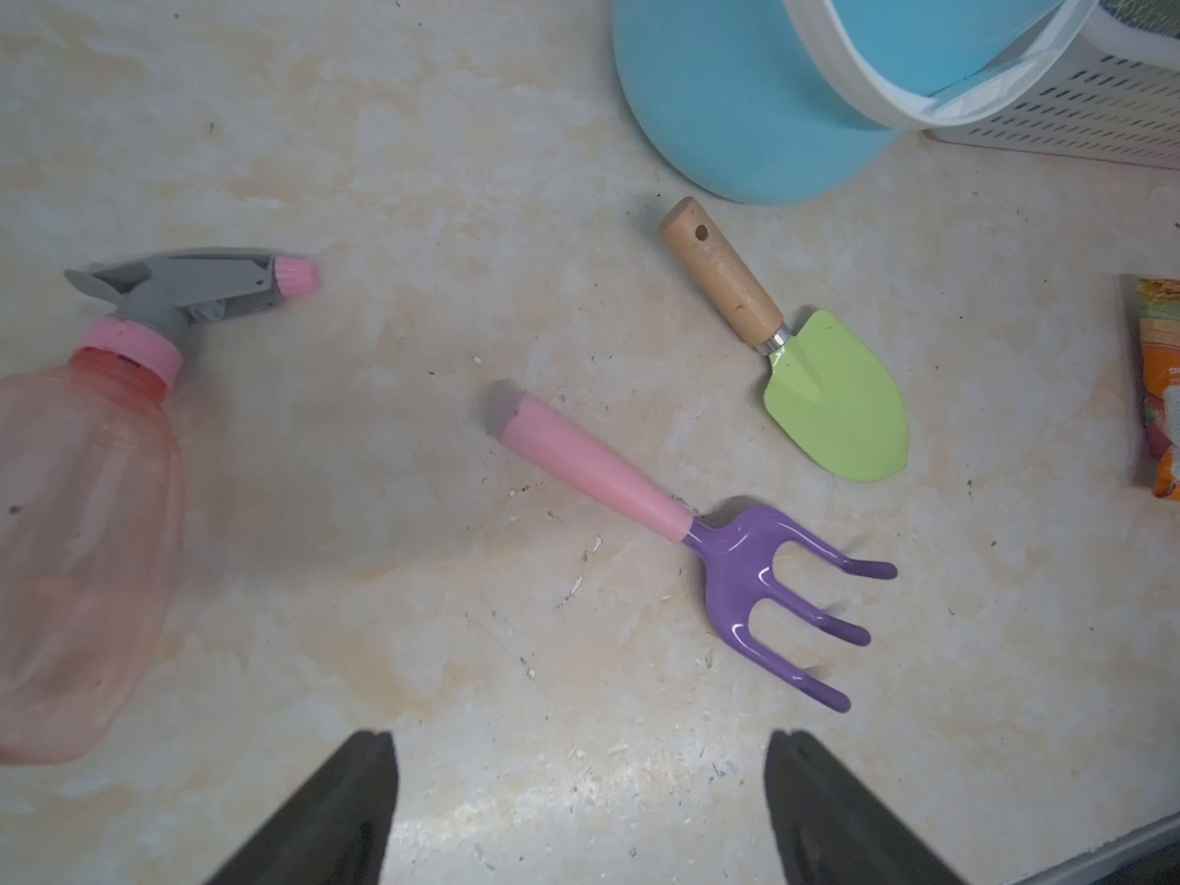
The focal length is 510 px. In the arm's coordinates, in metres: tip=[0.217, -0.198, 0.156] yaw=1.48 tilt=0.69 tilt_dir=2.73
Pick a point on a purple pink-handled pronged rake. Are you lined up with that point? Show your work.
Purple pink-handled pronged rake: pixel (750, 572)
Going straight down, the gripper lands at: (486, 634)
Offset right in the image: about 0.129 m
Offset up in the image: about 0.025 m
Image right, in the arm's axes = (cos(yaw), sin(yaw)) = (cos(1.48), sin(1.48)) = (0.091, 0.996)
Image up, in the arm's axes = (-sin(yaw), cos(yaw)) = (-0.996, 0.091)
Move = offset right * image right + offset up * image up = 0.129 * (0.091, 0.996) + 0.025 * (-0.996, 0.091) = (-0.013, 0.131) m
New position = tip + move = (0.217, -0.198) + (-0.013, 0.131) = (0.204, -0.067) m
Distance to move = sqrt((-0.013)^2 + 0.131^2) = 0.132 m
Lined up (within 0.02 m)? 0.132 >= 0.02, so no
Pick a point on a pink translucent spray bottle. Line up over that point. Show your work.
Pink translucent spray bottle: pixel (2, 542)
Going straight down, the gripper lands at: (486, 634)
Offset right in the image: about -0.143 m
Offset up in the image: about 0.036 m
Image right, in the arm's axes = (cos(yaw), sin(yaw)) = (cos(1.48), sin(1.48)) = (0.091, 0.996)
Image up, in the arm's axes = (-sin(yaw), cos(yaw)) = (-0.996, 0.091)
Move = offset right * image right + offset up * image up = -0.143 * (0.091, 0.996) + 0.036 * (-0.996, 0.091) = (-0.049, -0.139) m
New position = tip + move = (0.217, -0.198) + (-0.049, -0.139) = (0.168, -0.337) m
Distance to move = sqrt((-0.049)^2 + (-0.139)^2) = 0.147 m
Lined up already (within 0.02 m)? 0.147 >= 0.02, so no
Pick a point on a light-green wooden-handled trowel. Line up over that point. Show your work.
Light-green wooden-handled trowel: pixel (838, 398)
Going straight down, the gripper lands at: (486, 634)
Offset right in the image: about 0.191 m
Offset up in the image: about 0.114 m
Image right, in the arm's axes = (cos(yaw), sin(yaw)) = (cos(1.48), sin(1.48)) = (0.091, 0.996)
Image up, in the arm's axes = (-sin(yaw), cos(yaw)) = (-0.996, 0.091)
Move = offset right * image right + offset up * image up = 0.191 * (0.091, 0.996) + 0.114 * (-0.996, 0.091) = (-0.096, 0.201) m
New position = tip + move = (0.217, -0.198) + (-0.096, 0.201) = (0.121, 0.003) m
Distance to move = sqrt((-0.096)^2 + 0.201^2) = 0.223 m
Lined up already (within 0.02 m)? 0.223 >= 0.02, so no
